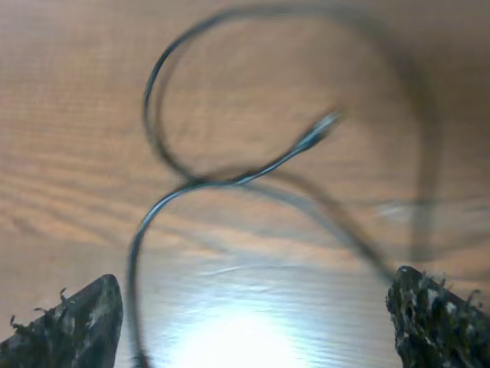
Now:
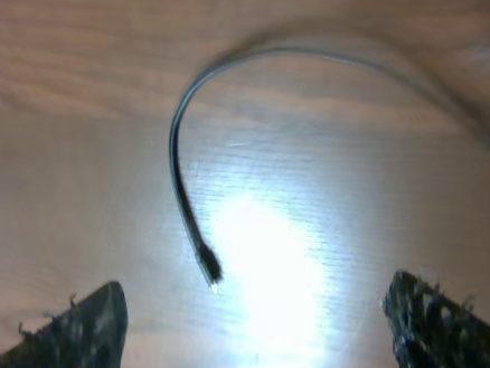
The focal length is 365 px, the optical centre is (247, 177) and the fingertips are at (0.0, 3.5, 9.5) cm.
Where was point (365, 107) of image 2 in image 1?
[307, 247]
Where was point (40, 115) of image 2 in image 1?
[43, 239]
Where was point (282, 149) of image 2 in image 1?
[242, 280]
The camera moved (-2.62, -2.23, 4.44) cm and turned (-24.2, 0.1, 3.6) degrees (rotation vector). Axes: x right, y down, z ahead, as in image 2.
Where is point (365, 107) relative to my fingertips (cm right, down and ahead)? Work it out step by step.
Match in image 1: (307, 247)
Lens distortion: small
With the camera's turn undone = (307, 247) rotated by (24.2, -0.1, -3.6) degrees = (306, 87)
Shift in x = 306 - 365 = -59 px
Pixels from centre = 306 - 247 = 59 px
Depth = (focal length * move right - pixels from centre * move ahead) / shift = (365 * (-2.62) - 59 * 4.44) / (-59) = (-956.3 - 261.96) / (-59) = -1218.26 / (-59) = 20.6 cm
Right of the camera = (x - centre x) * depth / focal length = (365 - 247) * 20.6 / 365 = 6.7 cm
Down from the camera = (y - centre y) * depth / focal length = (107 - 177) * 20.6 / 365 = -4.0 cm
Offset = (right, down, depth) - fingertips = (6.7, -4.0, 20.6) - (0.0, 3.5, 9.5) = (6.7, -7.5, 11.1) cm
Between the fingers? no
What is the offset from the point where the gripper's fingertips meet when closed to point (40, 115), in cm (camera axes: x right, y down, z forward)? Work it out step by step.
Match in image 1: (43, 239)
Lens distortion: small, but the point shifts too little to triangulate reliably
Depth: about 26.3 cm
Right of the camera = (x - centre x) * depth / focal length = (40 - 247) * 26.3 / 365 = -14.9 cm
Down from the camera = (y - centre y) * depth / focal length = (115 - 177) * 26.3 / 365 = -4.5 cm
Offset = (right, down, depth) - fingertips = (-14.9, -4.5, 26.3) - (0.0, 3.5, 9.5) = (-14.9, -8.0, 16.8) cm
Between the fingers? no
